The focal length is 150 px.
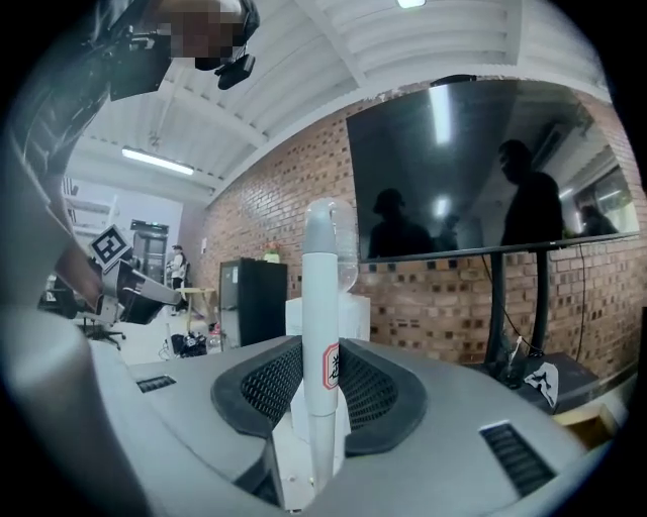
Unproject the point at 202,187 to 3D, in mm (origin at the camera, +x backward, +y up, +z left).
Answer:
(-2726, 1526, 2689)

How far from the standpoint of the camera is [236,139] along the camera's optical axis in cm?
185.3

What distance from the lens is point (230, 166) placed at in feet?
7.964

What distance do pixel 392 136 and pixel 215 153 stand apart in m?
2.956

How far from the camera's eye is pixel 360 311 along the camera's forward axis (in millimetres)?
623

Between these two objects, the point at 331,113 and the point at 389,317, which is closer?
the point at 389,317

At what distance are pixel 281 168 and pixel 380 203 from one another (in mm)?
1428

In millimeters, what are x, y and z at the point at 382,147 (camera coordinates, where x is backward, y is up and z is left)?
(-496, 418, -234)

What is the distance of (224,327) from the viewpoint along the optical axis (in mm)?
1003

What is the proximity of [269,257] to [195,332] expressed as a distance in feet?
5.975

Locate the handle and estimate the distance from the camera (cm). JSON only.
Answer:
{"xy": [320, 333], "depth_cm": 8.1}

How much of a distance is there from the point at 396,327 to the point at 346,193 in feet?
3.058

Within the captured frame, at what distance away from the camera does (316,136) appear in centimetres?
127.1

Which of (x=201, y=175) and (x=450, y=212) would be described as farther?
(x=201, y=175)

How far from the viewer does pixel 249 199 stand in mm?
1812

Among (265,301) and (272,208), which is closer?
(265,301)

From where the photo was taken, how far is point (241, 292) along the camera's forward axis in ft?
2.953

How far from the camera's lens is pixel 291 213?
1325 mm
